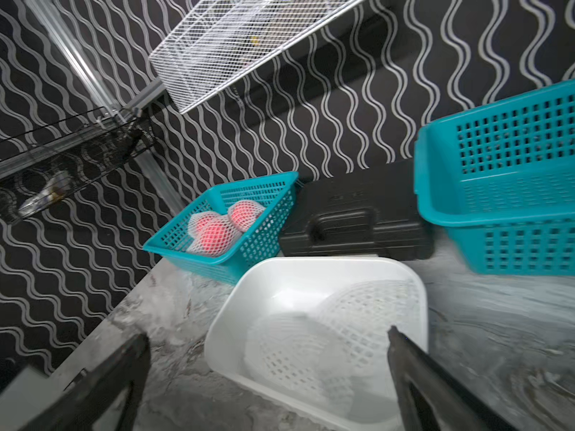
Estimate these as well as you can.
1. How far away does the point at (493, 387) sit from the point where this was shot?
Somewhere near 222 mm.
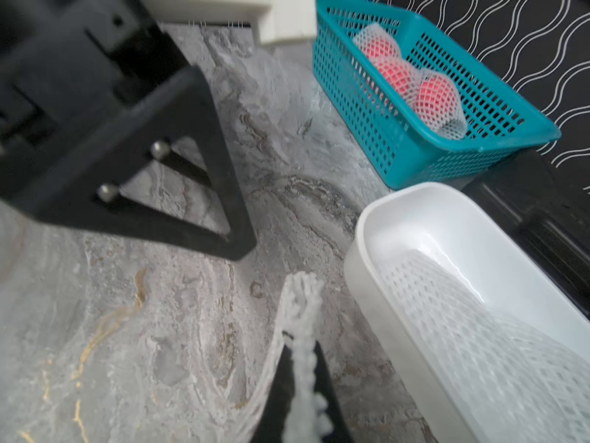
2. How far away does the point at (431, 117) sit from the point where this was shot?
Somewhere near 370 mm.
